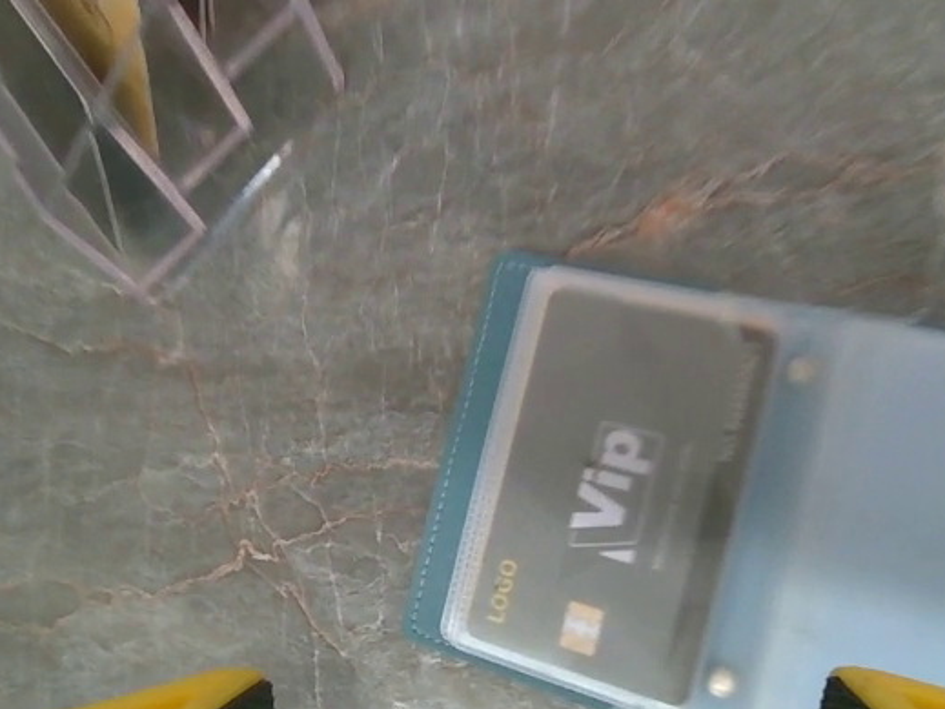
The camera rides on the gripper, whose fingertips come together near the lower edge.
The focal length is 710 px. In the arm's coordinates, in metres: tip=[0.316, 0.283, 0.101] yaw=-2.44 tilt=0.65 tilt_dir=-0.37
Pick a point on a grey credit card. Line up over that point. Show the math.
Grey credit card: at (627, 493)
Spot straight below the gripper: (654, 617)
Error right in the picture ≈ -0.005 m
Error up in the picture ≈ 0.028 m
Picture right, in the arm's axes = (cos(yaw), sin(yaw)) = (cos(-2.44), sin(-2.44)) = (-0.764, -0.645)
Picture up, in the arm's axes = (-sin(yaw), cos(yaw)) = (0.645, -0.764)
Move = error right × picture right + error up × picture up = -0.005 × (-0.764, -0.645) + 0.028 × (0.645, -0.764) = (0.022, -0.018) m
Target = tip + move = (0.316, 0.283) + (0.022, -0.018) = (0.338, 0.265) m
Distance to move = √(0.022² + (-0.018)²) = 0.028 m
Lined up before moving (within 0.02 m)? 0.028 ≥ 0.02, so no
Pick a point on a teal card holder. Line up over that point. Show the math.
Teal card holder: at (809, 547)
Spot straight below the gripper: (654, 617)
Error right in the picture ≈ 0.034 m
Error up in the picture ≈ 0.016 m
Picture right, in the arm's axes = (cos(yaw), sin(yaw)) = (cos(-2.44), sin(-2.44)) = (-0.764, -0.645)
Picture up, in the arm's axes = (-sin(yaw), cos(yaw)) = (0.645, -0.764)
Move = error right × picture right + error up × picture up = 0.034 × (-0.764, -0.645) + 0.016 × (0.645, -0.764) = (-0.016, -0.034) m
Target = tip + move = (0.316, 0.283) + (-0.016, -0.034) = (0.300, 0.249) m
Distance to move = √((-0.016)² + (-0.034)²) = 0.038 m
Lined up before moving (within 0.02 m)? 0.038 ≥ 0.02, so no
